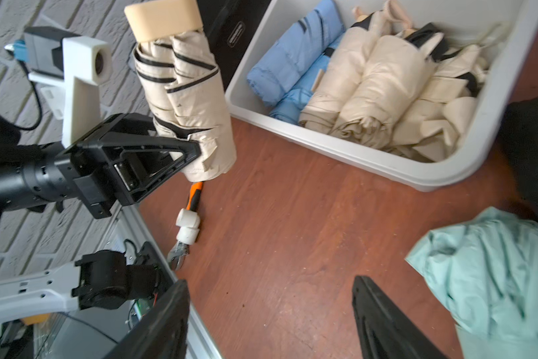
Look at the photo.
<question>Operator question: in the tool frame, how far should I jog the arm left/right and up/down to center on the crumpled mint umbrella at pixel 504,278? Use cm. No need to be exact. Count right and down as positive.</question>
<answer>(18, 7)</answer>
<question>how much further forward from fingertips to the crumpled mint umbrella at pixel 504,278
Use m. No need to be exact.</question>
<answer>0.06</answer>
